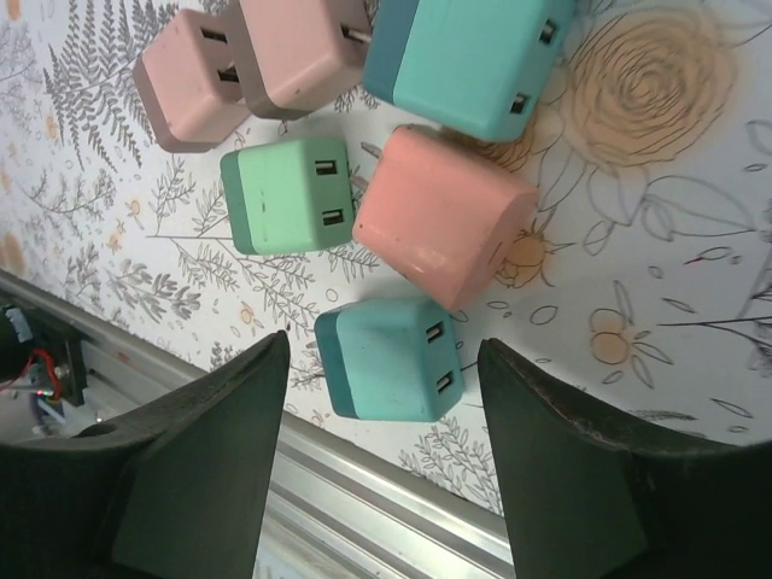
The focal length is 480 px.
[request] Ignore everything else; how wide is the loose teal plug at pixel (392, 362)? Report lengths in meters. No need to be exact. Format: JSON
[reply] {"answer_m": 0.05}
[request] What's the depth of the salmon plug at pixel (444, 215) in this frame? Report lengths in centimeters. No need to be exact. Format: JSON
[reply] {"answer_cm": 13}
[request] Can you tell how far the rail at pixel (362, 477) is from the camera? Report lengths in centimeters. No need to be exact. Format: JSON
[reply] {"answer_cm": 22}
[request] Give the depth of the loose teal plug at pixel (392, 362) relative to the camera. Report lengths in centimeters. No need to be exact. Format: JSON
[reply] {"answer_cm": 16}
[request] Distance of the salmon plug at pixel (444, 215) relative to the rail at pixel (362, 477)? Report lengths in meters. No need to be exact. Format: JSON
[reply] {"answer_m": 0.14}
